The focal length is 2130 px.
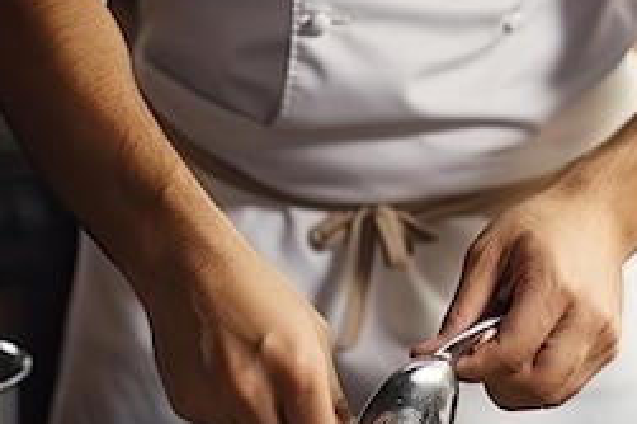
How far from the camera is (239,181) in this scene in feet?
5.62

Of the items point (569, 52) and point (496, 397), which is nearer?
point (496, 397)

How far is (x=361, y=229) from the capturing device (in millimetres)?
1691

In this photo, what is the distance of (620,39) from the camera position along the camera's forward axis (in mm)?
1751

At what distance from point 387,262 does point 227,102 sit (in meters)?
0.18

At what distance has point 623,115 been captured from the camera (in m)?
1.78

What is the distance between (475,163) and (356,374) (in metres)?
0.19

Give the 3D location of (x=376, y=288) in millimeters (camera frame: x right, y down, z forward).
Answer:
(47, 61, 1709)

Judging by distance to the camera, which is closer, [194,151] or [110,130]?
[110,130]

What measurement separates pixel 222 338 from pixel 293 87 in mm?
497

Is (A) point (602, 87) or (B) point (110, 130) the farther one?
(A) point (602, 87)

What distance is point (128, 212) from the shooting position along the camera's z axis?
1315mm

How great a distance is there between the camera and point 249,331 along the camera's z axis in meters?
1.17

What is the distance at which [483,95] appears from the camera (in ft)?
5.55

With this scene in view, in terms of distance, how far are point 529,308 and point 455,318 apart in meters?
0.04

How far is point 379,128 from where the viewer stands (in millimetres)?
1681

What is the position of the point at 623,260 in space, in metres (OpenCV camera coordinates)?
(0.20, 0.03, 1.37)

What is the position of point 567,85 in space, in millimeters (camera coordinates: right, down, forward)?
(202, -103, 1733)

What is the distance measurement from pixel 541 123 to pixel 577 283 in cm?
46

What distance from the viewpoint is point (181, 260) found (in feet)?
4.08

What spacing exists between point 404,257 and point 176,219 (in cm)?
44
